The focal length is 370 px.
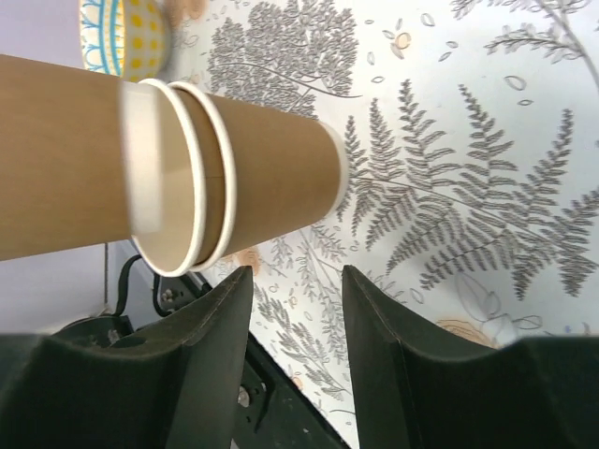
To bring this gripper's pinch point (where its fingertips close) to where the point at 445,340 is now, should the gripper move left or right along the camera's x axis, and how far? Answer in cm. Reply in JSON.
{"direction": "right", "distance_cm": 3.2}

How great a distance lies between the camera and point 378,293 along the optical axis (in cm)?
11.3

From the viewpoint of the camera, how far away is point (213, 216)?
14.4 cm

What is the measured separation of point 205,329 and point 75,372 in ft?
0.150

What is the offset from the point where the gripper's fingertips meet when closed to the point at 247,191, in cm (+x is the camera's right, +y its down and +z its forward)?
(-2.0, -3.4, 0.2)

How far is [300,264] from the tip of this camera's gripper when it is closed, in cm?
10.9

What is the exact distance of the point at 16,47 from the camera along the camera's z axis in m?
0.400

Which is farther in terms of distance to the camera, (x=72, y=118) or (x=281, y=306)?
(x=281, y=306)

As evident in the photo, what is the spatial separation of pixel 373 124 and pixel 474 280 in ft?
0.310

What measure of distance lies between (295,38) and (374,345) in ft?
0.682

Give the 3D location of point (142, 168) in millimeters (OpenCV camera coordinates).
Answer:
(-55, -21, 127)

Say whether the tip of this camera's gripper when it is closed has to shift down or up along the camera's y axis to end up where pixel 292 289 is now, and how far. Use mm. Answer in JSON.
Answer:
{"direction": "down", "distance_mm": 25}

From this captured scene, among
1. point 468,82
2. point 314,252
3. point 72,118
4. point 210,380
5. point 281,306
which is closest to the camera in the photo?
point 210,380

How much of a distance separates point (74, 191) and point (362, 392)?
108 mm

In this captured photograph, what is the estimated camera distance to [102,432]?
4.5cm

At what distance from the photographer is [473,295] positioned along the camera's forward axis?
0.173m

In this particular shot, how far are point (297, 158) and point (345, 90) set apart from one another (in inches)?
2.40

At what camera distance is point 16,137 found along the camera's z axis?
0.107m

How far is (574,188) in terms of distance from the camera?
0.139 metres

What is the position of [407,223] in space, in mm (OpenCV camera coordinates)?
(56, -3, 193)

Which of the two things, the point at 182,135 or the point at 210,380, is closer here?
the point at 210,380

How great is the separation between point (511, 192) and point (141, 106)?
150 millimetres

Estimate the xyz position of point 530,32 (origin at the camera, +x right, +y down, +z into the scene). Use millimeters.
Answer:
(90, -76, 141)

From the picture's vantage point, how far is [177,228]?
148 millimetres

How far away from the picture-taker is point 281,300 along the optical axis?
28.0 centimetres

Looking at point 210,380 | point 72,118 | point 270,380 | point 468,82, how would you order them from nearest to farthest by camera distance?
1. point 210,380
2. point 72,118
3. point 468,82
4. point 270,380

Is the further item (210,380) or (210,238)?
(210,238)
